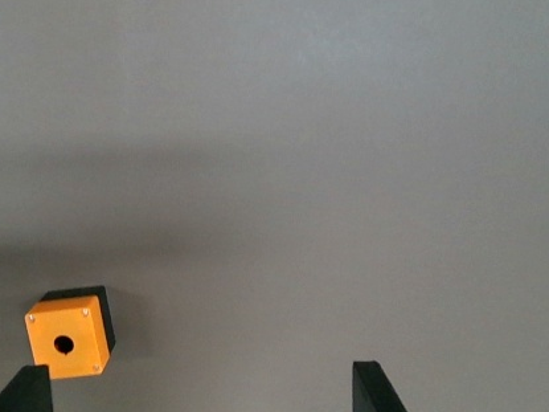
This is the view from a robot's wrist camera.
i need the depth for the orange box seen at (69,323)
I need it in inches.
21.4 inches
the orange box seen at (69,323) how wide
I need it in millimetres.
89 millimetres
